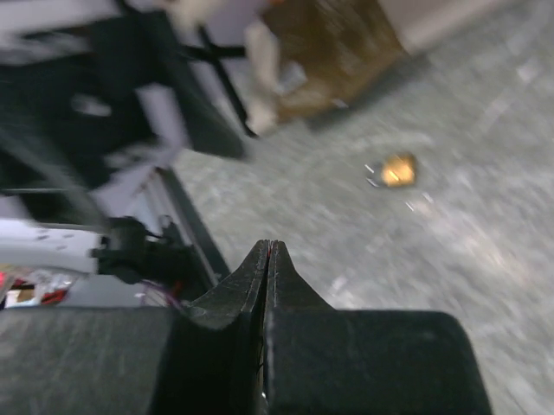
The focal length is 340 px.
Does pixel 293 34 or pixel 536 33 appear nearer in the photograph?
pixel 536 33

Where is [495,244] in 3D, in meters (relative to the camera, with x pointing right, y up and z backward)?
(0.196, -0.036, -0.312)

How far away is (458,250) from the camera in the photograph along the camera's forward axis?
12.98 inches

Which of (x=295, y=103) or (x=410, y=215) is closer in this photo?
(x=410, y=215)

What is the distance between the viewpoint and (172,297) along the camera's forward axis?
1.853ft

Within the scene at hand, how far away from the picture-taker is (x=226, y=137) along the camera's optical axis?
221 millimetres

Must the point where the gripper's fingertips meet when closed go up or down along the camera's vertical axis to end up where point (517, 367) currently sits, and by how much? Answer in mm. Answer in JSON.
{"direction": "down", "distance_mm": 112}

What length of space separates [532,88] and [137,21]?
367 mm

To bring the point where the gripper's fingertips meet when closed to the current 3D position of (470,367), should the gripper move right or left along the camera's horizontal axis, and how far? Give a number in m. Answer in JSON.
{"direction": "right", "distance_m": 0.022}

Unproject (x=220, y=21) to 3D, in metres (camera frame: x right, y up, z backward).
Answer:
(-0.126, 0.371, -0.678)

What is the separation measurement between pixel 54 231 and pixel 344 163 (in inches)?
15.55

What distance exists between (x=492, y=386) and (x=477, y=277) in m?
0.090

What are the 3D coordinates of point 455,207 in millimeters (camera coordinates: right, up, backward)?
(176, -1, -345)

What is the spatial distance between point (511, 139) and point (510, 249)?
0.113m

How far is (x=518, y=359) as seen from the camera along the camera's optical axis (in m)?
0.272

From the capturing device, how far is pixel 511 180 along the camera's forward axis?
0.322 m

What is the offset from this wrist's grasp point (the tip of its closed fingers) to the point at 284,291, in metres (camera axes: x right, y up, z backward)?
(0.006, -0.004, 0.060)

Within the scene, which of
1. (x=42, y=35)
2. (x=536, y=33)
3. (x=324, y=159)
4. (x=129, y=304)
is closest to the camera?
(x=42, y=35)

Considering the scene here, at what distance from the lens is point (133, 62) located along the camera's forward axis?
0.231 meters

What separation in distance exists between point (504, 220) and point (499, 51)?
0.199m

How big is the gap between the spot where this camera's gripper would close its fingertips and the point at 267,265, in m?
0.038

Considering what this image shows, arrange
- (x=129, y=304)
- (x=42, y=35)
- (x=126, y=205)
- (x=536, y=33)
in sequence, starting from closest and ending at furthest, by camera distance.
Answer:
(x=42, y=35)
(x=536, y=33)
(x=129, y=304)
(x=126, y=205)

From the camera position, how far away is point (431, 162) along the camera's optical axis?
379 mm

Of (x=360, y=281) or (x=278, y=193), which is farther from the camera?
(x=278, y=193)

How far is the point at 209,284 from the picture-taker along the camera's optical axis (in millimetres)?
536

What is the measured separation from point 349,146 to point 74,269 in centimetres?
41.6

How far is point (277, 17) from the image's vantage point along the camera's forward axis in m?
0.555
